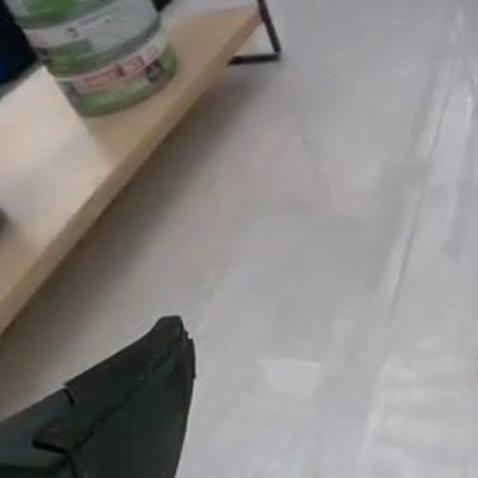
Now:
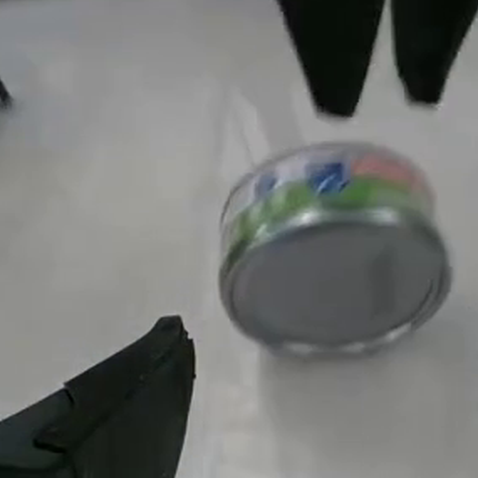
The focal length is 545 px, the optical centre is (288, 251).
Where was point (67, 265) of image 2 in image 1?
[336, 205]
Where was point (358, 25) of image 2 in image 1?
moved
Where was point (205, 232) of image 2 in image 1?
[475, 187]
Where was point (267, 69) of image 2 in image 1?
out of view
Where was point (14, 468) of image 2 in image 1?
on the gripper
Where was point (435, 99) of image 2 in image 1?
moved
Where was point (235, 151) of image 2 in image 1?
out of view
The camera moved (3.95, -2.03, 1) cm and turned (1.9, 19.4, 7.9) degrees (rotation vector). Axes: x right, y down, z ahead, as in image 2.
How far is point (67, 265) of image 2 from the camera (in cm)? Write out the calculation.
Match in image 1: (336, 205)
Lens distortion: small
With the camera's turn undone = (336, 205) rotated by (-1.9, -19.4, -7.9) degrees = (143, 229)
Parallax in x = 143 − 67 = 76 px
Pixels from centre = 143 − 288 = -145 px
Depth = (focal length × move right − pixels from centre × move ahead) / parallax = (545 × 3.95 − (-145) × 1) / 76 = (2152.75 − (-145)) / 76 = 2297.75 / 76 = 30.2 cm
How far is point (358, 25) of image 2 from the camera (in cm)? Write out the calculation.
Match in image 1: it moved, so can't triangulate
Depth by eye ≈ 14.0 cm
